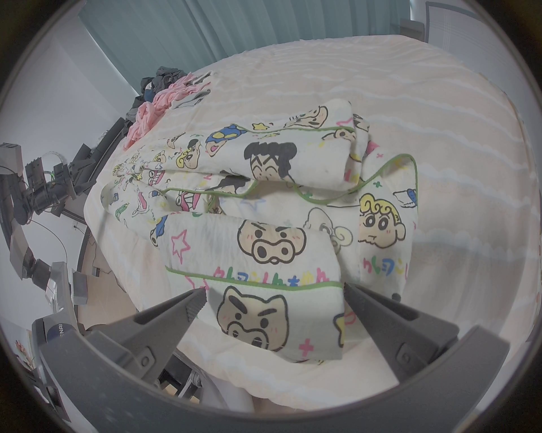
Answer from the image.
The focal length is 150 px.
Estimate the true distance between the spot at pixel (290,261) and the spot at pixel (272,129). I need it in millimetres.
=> 153 millimetres
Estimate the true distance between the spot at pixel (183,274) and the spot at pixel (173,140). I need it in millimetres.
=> 232 millimetres
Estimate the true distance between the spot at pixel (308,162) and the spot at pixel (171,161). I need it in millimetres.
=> 186 millimetres
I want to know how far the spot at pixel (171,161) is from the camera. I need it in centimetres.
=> 17.1 centimetres
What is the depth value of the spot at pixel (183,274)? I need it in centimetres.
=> 10.3 centimetres
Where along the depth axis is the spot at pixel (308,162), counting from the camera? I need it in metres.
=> 0.088 metres
